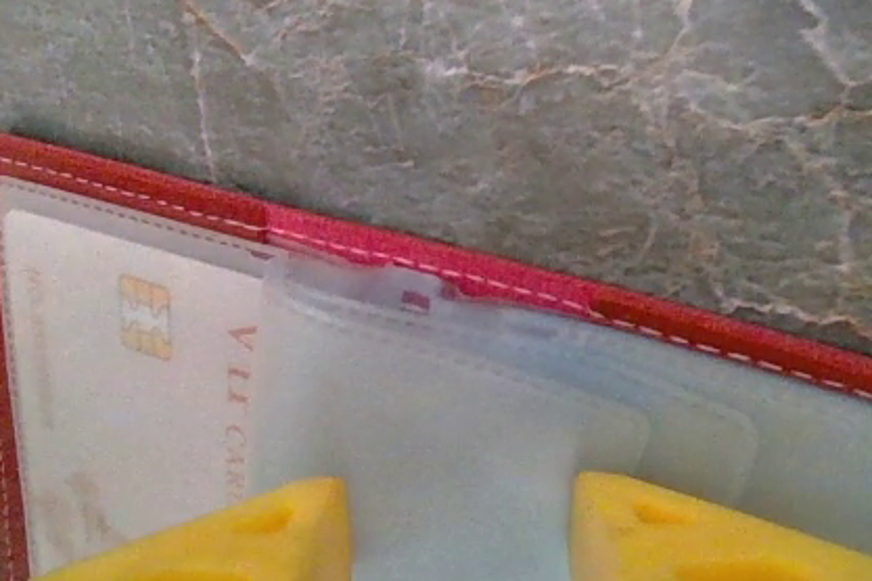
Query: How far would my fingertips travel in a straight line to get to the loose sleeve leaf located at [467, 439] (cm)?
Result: 0.8
